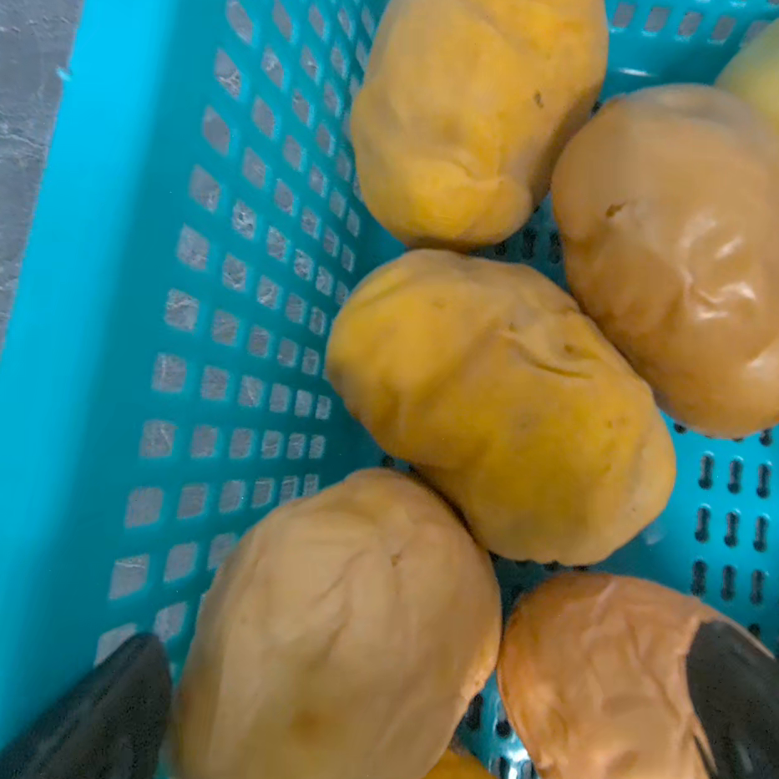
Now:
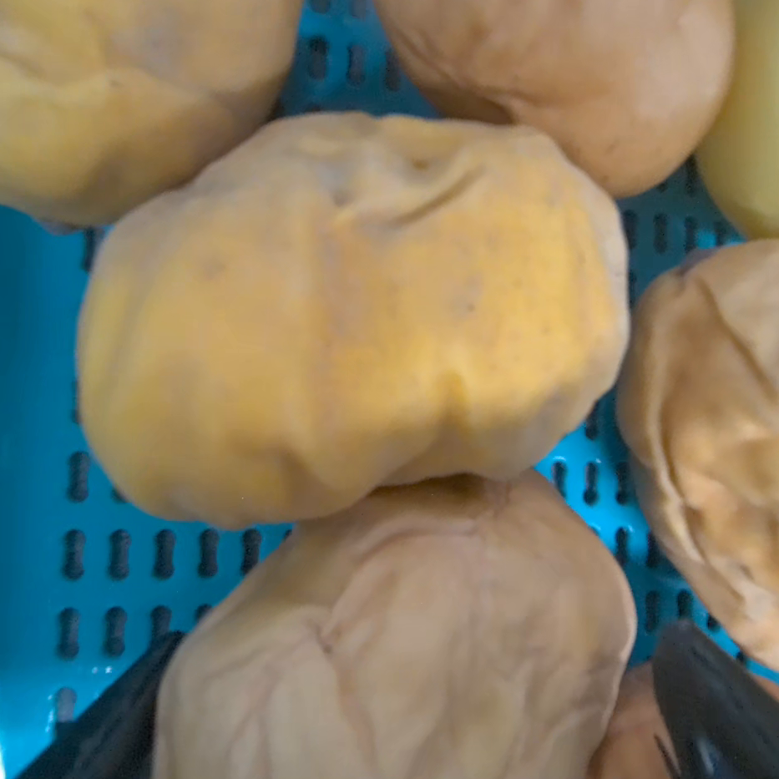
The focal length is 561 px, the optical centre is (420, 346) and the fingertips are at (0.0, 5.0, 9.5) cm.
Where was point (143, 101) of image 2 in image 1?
[507, 193]
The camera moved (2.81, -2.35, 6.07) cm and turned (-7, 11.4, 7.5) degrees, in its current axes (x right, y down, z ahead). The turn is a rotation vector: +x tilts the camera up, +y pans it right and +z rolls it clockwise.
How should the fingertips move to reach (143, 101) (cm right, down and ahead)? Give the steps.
Match in image 1: (507, 193)
Lens distortion: small
With the camera's turn undone = (507, 193) rotated by (7, -11.4, -7.5) degrees = (370, 115)
Disparity in x = 370 - 143 = 227 px
Pixels from centre = 370 - 420 = -50 px
Depth = (focal length * move right - pixels from centre * move ahead) / disparity = (561 * 2.81 - (-50) * 6.07) / 227 = (1576.41 - (-303.5)) / 227 = 1879.91 / 227 = 8.3 cm
Right of the camera ≈ -4.1 cm
Down from the camera ≈ -3.4 cm
From the fingertips = (right, down, depth) - fingertips = (-4.1, -3.4, 8.3) - (0.0, 5.0, 9.5) = (-4.1, -8.4, -1.2) cm
Would the fingertips close on that exact spot? no
